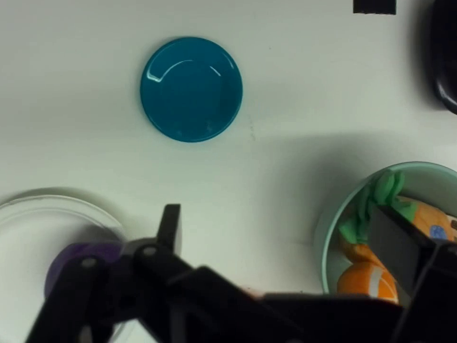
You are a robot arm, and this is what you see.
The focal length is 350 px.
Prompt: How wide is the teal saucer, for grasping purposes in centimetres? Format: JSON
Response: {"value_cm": 10.1}

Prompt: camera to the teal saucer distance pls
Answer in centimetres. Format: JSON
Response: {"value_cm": 34.4}

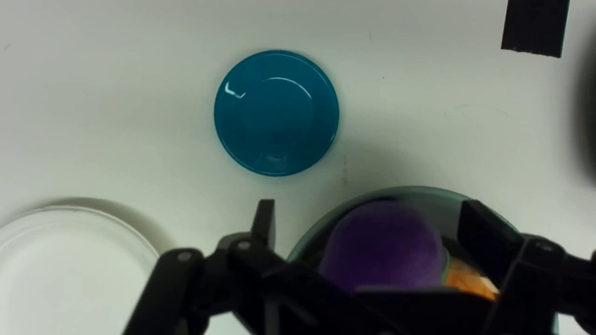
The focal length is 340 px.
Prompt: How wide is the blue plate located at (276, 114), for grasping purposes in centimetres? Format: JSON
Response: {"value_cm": 10.1}

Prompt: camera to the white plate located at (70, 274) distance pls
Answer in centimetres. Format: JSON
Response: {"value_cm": 28.1}

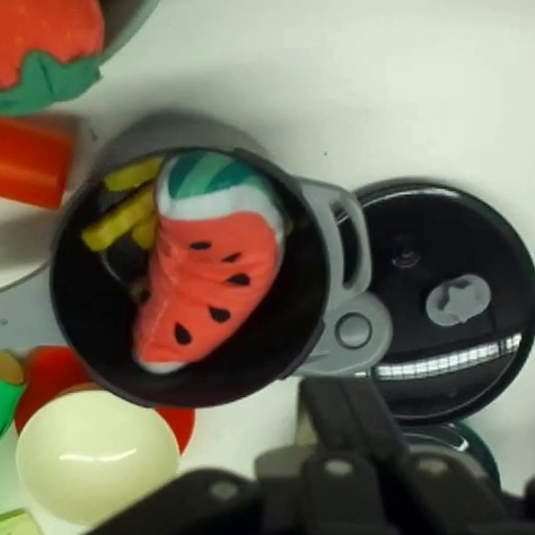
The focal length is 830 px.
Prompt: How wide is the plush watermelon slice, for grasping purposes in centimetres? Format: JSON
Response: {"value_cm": 5.5}

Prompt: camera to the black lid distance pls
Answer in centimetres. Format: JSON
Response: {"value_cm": 39.7}

